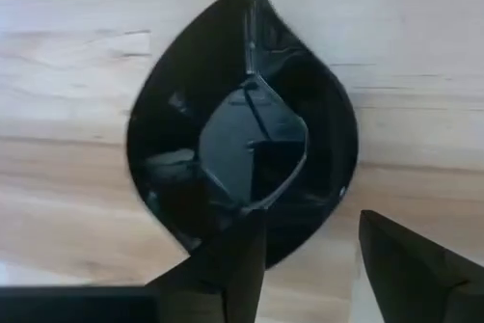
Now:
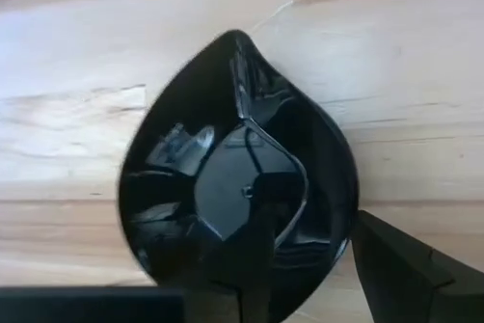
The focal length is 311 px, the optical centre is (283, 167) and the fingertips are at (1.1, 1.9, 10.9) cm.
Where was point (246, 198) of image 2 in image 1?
[248, 151]
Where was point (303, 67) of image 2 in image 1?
[309, 26]
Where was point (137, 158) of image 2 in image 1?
[145, 105]
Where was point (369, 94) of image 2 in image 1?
[370, 61]
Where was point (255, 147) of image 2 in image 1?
[261, 103]
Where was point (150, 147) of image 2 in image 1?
[159, 95]
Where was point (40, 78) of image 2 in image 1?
[41, 14]
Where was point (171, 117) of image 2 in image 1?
[180, 66]
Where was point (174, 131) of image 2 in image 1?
[182, 81]
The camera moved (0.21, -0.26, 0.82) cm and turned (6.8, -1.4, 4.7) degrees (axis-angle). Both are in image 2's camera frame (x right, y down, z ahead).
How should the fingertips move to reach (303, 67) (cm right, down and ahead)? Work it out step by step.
In image 1: (309, 26)
Lens distortion: small
Corrected for the turn = (309, 26) rotated by (-6.8, 1.4, -4.7) degrees = (306, 66)
Parallax in x = 306 - 303 = 3 px, too small to triangulate
Depth by eye ≈ 13.1 cm
Right of the camera = (x - centre x) × depth / focal length = (303 - 283) × 13.1 / 311 = 0.8 cm
Down from the camera = (y - centre y) × depth / focal length = (67 - 167) × 13.1 / 311 = -4.2 cm
From the fingertips = (right, down, depth) - fingertips = (0.8, -4.2, 13.1) - (1.1, 1.9, 10.9) = (-0.3, -6.1, 2.2) cm
If I closed now, would that point be between the fingertips? no
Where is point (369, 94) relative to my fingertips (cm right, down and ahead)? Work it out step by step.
In image 1: (370, 61)
Lens distortion: small
Corrected for the turn = (370, 61) rotated by (-6.8, 1.4, -4.7) degrees = (368, 93)
Parallax in x = 368 - 369 = -1 px, too small to triangulate
Depth by eye ≈ 12.3 cm
Right of the camera = (x - centre x) × depth / focal length = (369 - 283) × 12.3 / 311 = 3.4 cm
Down from the camera = (y - centre y) × depth / focal length = (94 - 167) × 12.3 / 311 = -2.9 cm
From the fingertips = (right, down, depth) - fingertips = (3.4, -2.9, 12.3) - (1.1, 1.9, 10.9) = (2.3, -4.8, 1.4) cm
If I closed now, would that point be between the fingertips? no
